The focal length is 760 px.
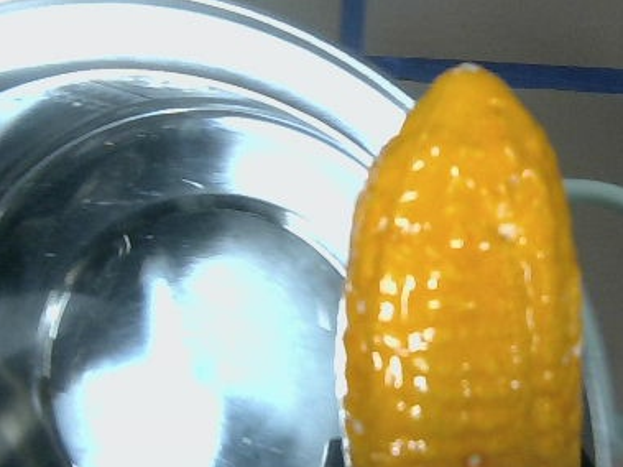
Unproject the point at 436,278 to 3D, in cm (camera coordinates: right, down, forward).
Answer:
(2.0, 0.7, 11.9)

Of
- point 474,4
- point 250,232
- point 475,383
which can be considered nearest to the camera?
point 475,383

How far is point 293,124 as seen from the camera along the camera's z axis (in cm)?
19.1

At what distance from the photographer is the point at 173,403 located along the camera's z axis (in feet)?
0.852

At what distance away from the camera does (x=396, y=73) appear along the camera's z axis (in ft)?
1.023

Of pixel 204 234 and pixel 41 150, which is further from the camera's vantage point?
pixel 204 234

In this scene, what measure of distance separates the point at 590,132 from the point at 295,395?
6.25 inches

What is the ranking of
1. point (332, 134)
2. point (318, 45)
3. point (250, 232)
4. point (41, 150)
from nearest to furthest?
point (318, 45), point (332, 134), point (41, 150), point (250, 232)

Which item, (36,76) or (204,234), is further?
(204,234)

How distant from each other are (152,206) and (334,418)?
0.287 ft

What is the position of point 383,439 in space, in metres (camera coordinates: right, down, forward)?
(0.012, 0.033, 0.123)

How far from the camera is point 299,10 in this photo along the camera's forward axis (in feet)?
1.038

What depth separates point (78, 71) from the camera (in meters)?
0.194

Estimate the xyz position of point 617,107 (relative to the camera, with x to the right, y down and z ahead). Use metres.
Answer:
(0.125, -0.051, 0.297)

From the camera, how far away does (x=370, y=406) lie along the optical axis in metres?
0.123

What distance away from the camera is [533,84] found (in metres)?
0.302

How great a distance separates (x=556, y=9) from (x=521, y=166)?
205mm

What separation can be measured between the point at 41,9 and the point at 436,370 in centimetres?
12.9

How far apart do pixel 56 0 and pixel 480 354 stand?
0.130 m

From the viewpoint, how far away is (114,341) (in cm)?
26.2

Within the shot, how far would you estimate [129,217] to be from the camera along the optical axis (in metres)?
0.250

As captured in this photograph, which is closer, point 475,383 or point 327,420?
point 475,383

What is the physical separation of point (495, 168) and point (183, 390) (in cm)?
16.7
